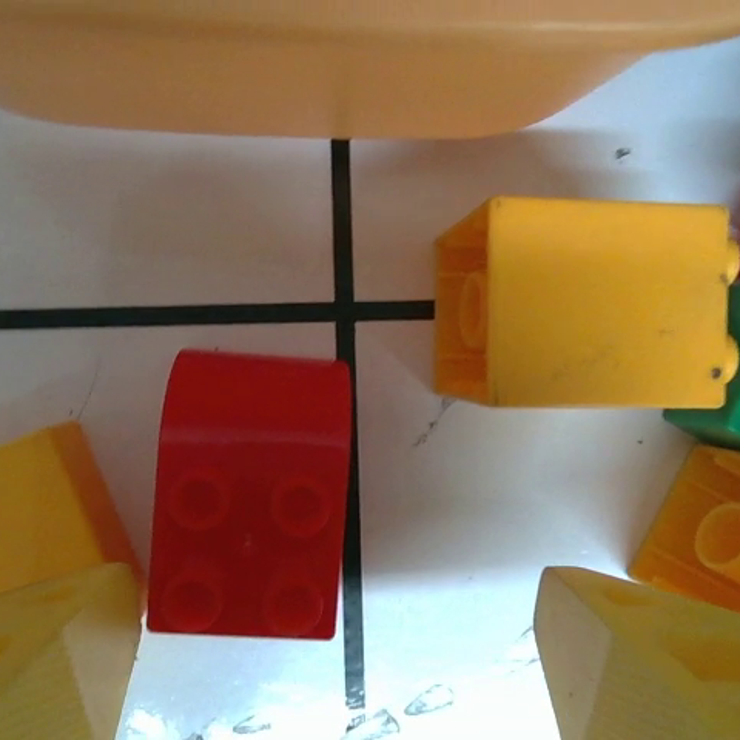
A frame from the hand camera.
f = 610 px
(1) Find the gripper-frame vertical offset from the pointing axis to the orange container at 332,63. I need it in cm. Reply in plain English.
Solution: It's 7.3 centimeters up in the gripper's frame.
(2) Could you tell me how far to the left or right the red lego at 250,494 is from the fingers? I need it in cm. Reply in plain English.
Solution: 1.4 centimeters left or so.
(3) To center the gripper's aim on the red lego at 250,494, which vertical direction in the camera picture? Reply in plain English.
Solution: I'd say up.
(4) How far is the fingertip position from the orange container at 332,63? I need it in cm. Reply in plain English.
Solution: I'd put it at 7.4 centimeters.
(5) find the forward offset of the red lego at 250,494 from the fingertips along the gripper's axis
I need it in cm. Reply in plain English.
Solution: Close to 1.2 centimeters.
